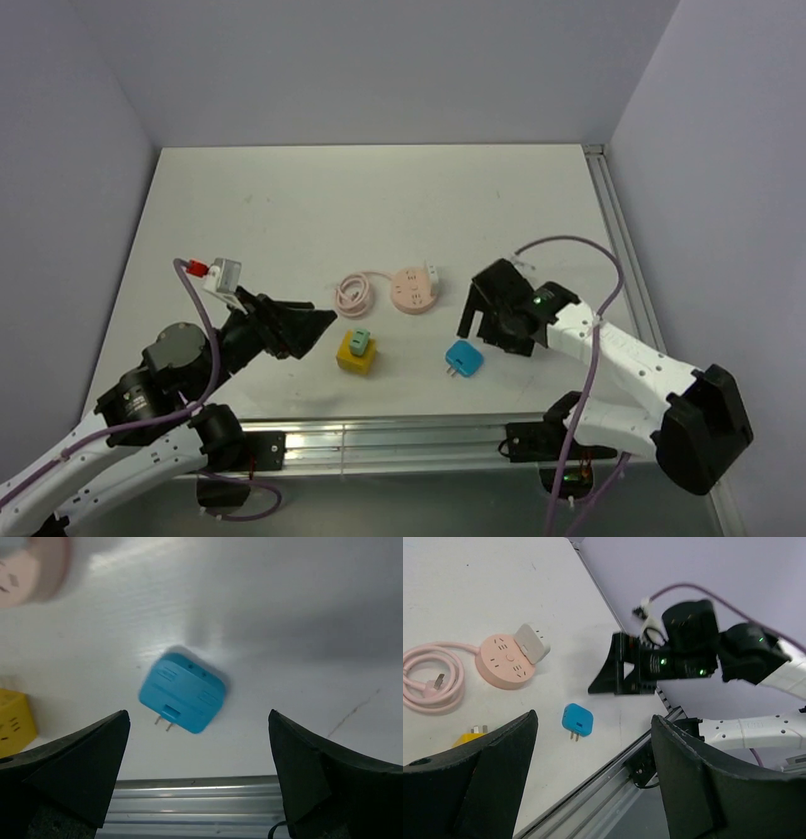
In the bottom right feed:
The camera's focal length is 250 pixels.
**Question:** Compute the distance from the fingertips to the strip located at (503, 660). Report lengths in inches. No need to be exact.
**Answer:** 13 in from the fingertips.

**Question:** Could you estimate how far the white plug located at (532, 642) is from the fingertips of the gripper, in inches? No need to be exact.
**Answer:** roughly 13 in

